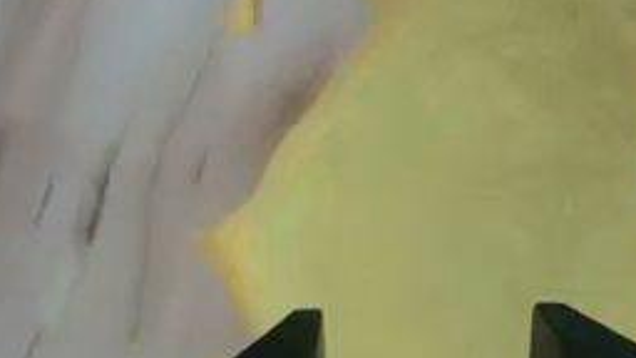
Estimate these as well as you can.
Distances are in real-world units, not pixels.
est. distance the point at (105,147) to the point at (150,227) - 1.7in.
distance the point at (227,172) to the point at (214,195) - 0.5in.
the point at (98,28) z distance from camera - 14.5in.
the point at (227,172) distance to camera - 13.0in.
the point at (274,118) z-depth - 13.6in.
the point at (105,147) distance from lens - 13.2in.
